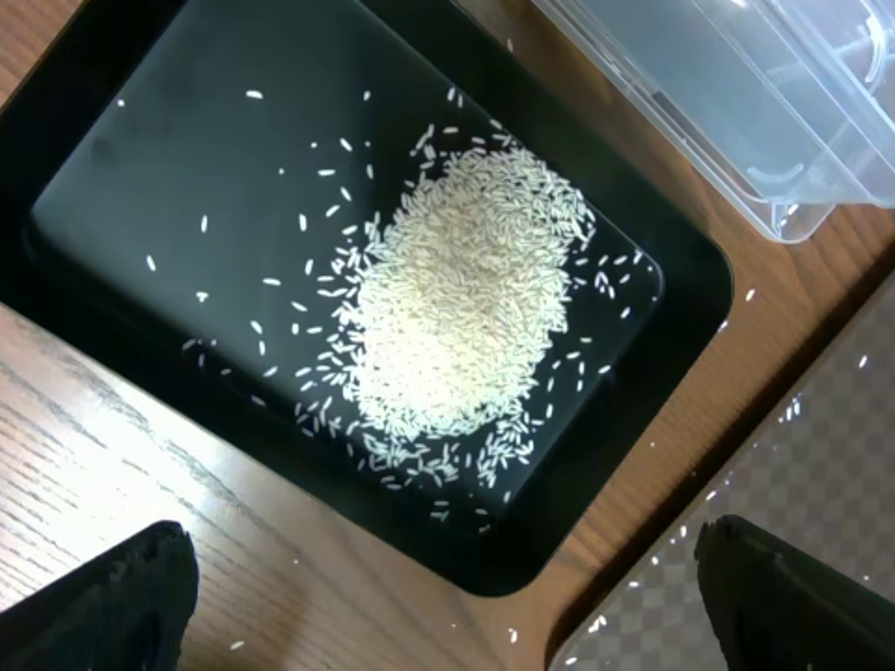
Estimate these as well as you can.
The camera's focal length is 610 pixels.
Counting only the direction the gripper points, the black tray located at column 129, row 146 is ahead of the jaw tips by 18.5 centimetres.
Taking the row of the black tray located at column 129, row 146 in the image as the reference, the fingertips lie below it.
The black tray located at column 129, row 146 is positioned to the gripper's left.
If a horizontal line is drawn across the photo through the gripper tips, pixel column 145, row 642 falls below it.
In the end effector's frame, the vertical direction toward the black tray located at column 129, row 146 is up.
